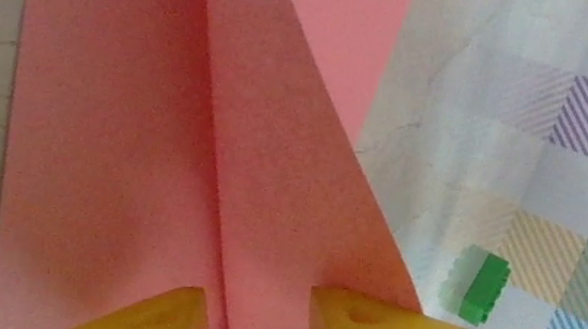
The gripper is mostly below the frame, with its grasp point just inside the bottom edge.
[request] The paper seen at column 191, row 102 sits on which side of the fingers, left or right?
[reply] Left.
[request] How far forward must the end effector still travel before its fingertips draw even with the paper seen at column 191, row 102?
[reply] About 1.7 cm.
